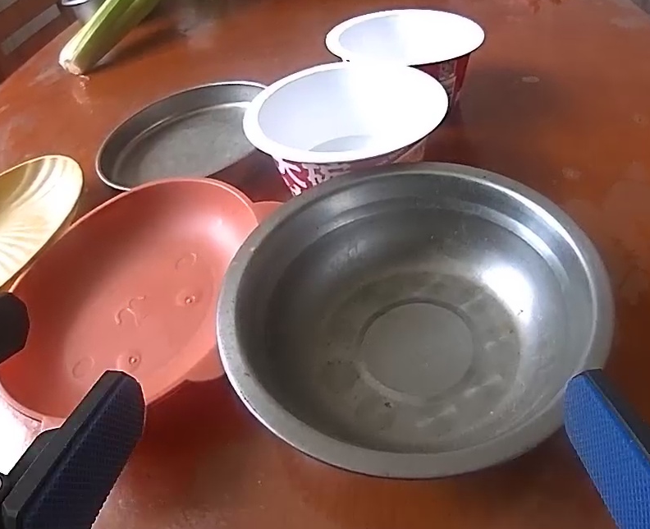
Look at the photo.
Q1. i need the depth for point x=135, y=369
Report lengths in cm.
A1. Around 22.1 centimeters.

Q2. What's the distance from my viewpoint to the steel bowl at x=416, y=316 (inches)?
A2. Around 8.8 inches.

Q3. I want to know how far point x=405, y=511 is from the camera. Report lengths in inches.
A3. Around 6.6 inches.

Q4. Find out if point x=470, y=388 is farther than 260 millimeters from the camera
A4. No.

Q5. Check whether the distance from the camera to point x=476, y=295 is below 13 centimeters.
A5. No.

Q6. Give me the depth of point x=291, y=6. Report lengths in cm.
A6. Around 55.9 centimeters.

